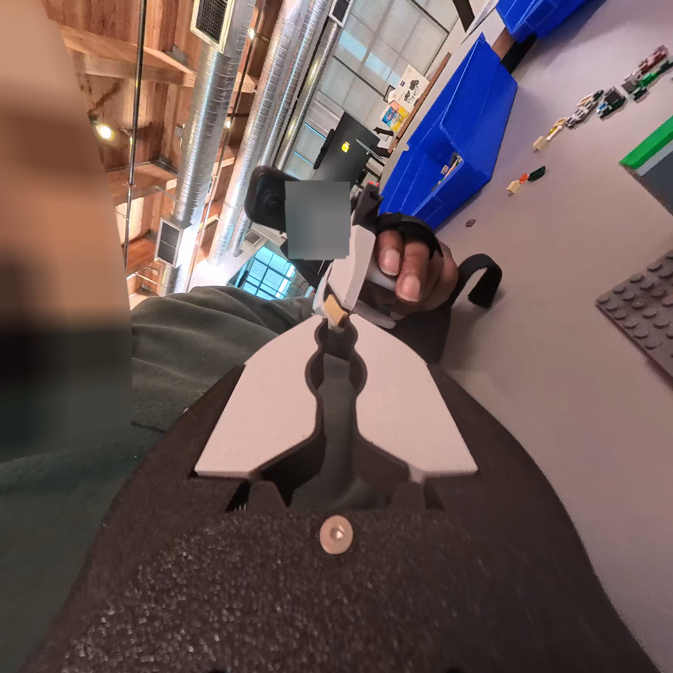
How far away from the viewer does the spot at <533, 201> sit in mm? Reply in plain English.
Answer:
It's 275 millimetres away.
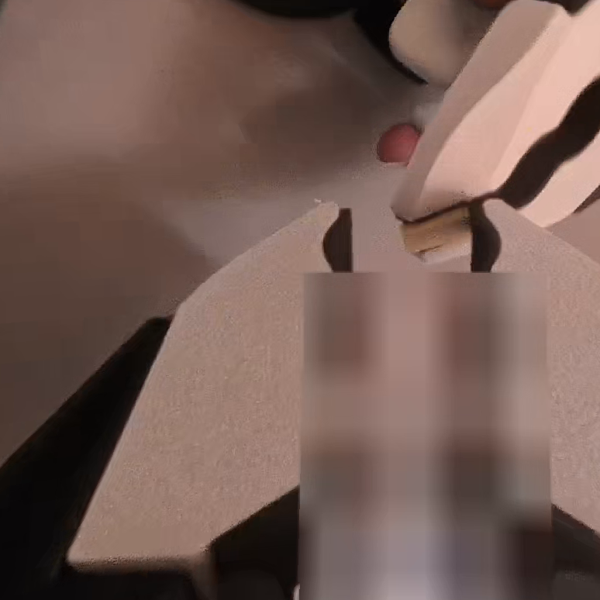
How far away from the viewer does the spot at <598, 597> sit in mm? Reply in plain English.
Answer:
It's 57 millimetres away.
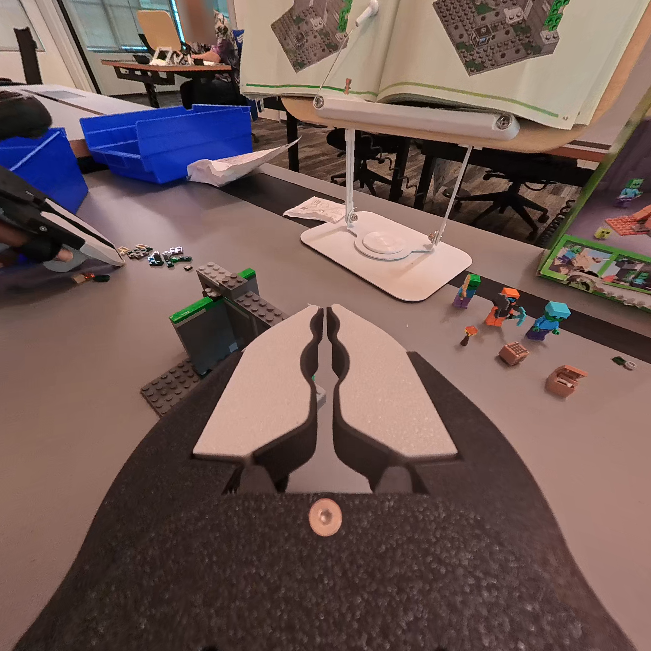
How far away from the viewer does the spot at <20, 481> sit in mm? Reply in plain English.
Answer:
It's 186 millimetres away.
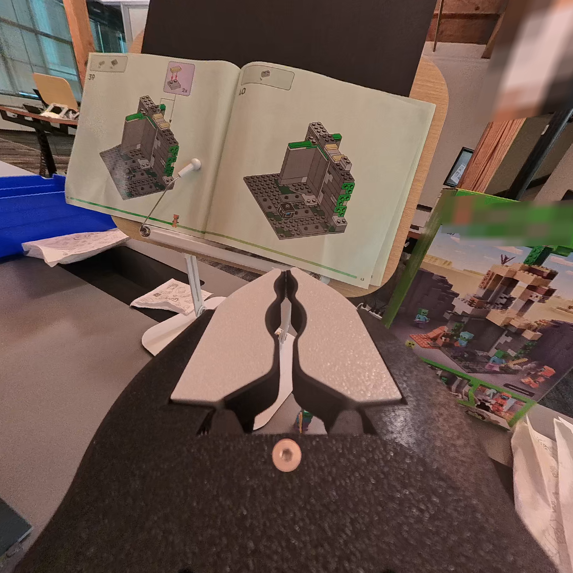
How far away from the viewer does the spot at <199, 21> sit in mm? Reply in plain English.
Answer:
It's 247 millimetres away.
